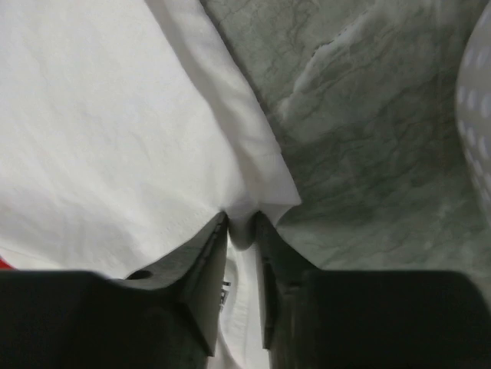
<question>How far away along the pointing direction is the white cloth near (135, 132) from the gripper fingertips?
[A] 10.1 centimeters
[B] 5.0 centimeters
[C] 2.5 centimeters
[D] 1.2 centimeters</question>
<answer>C</answer>
<question>How big is the sideways gap from the hand to the white cloth, and which way?
[A] left by 4.9 centimeters
[B] right by 4.9 centimeters</question>
<answer>A</answer>
